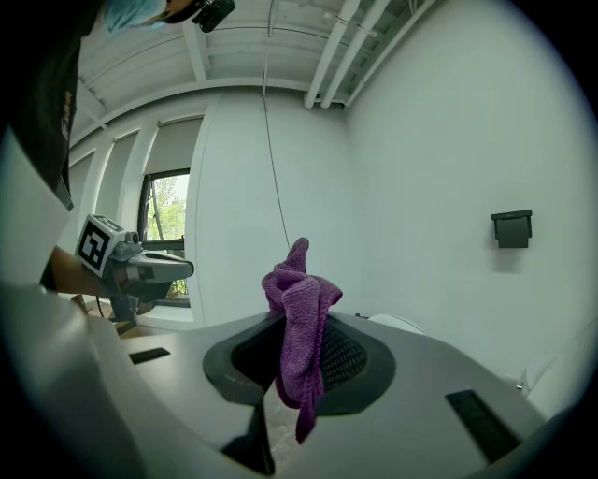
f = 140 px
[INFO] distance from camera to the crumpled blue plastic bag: crumpled blue plastic bag not visible
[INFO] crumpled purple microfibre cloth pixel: x=302, y=304
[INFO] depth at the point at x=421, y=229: 71.2 cm
